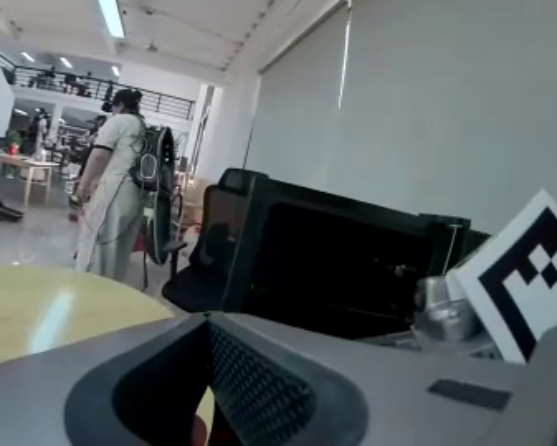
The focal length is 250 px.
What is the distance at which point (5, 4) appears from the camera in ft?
4.006

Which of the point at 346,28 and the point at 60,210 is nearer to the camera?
the point at 346,28

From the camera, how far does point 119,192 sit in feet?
3.907

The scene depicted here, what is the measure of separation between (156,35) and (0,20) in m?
2.547

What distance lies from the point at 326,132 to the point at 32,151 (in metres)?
4.068

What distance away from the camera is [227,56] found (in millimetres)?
3279

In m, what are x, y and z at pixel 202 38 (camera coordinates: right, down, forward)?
(-0.903, -2.528, 2.775)

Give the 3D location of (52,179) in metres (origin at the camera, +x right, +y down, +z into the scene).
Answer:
(-3.544, -0.628, 2.876)

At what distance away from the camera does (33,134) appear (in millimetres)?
2496

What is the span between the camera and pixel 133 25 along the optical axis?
7.678ft

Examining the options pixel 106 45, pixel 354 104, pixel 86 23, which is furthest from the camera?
pixel 106 45

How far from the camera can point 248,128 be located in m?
3.154

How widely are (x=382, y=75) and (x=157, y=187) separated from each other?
4.732 feet

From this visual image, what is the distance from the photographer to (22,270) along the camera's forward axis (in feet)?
1.284

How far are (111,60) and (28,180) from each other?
2325 millimetres

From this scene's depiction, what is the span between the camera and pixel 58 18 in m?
1.874

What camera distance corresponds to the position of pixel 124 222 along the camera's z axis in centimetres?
125.2

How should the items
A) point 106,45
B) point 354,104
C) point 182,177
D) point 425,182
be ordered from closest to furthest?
point 425,182, point 354,104, point 106,45, point 182,177

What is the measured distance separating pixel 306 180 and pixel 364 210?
1528mm

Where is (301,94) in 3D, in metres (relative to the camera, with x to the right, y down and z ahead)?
(0.249, -1.115, 2.097)

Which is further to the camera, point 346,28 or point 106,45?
point 106,45

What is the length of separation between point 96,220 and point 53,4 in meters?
3.250

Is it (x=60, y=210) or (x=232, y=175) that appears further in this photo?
(x=60, y=210)
